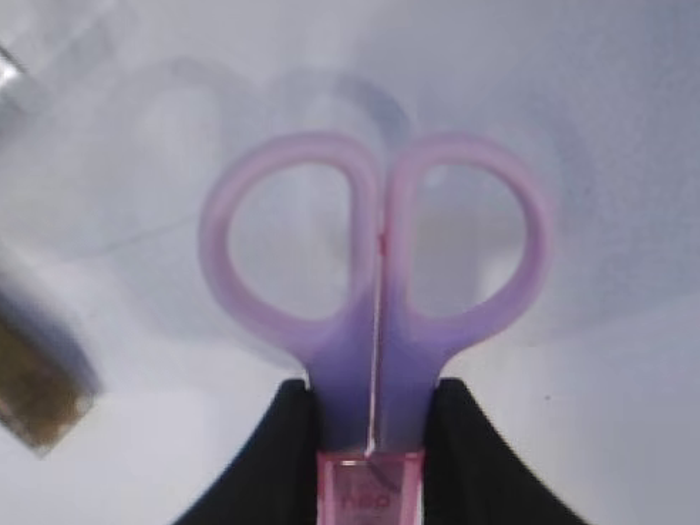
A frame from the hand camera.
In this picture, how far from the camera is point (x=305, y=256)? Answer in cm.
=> Estimated at 13.1 centimetres.
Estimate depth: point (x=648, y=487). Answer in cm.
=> Approximately 15.3 centimetres.
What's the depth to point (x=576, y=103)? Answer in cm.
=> Point (x=576, y=103) sits about 11.9 centimetres away.
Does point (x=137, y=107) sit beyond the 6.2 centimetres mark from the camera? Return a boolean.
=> true
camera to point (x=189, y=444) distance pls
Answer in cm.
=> The camera is 15.1 centimetres from point (x=189, y=444).
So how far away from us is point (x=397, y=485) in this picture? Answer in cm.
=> Roughly 12.5 centimetres.
